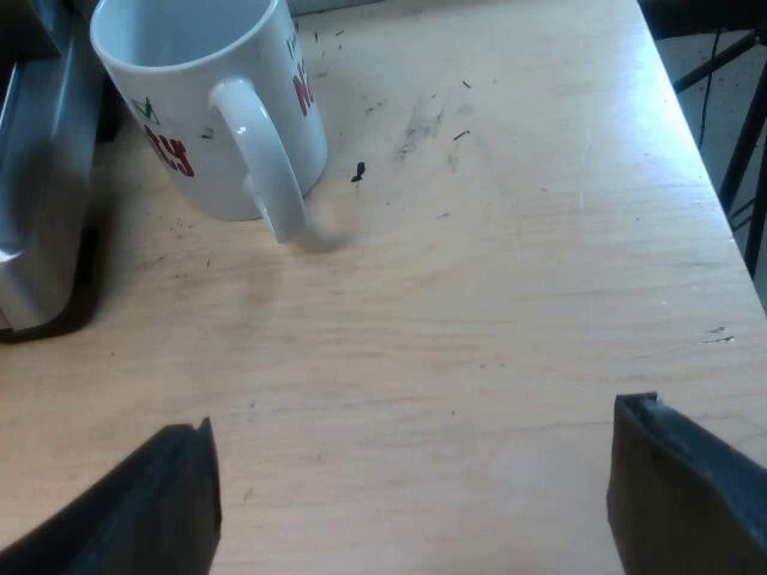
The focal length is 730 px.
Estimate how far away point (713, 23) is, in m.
1.49
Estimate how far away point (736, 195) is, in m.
1.20
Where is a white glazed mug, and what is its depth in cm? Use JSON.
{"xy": [204, 96], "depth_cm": 29.5}
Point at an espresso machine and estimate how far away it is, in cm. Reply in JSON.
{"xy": [36, 180], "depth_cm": 32.5}
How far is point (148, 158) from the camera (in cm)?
39.7
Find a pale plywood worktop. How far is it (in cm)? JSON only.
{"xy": [479, 300], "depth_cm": 32.1}
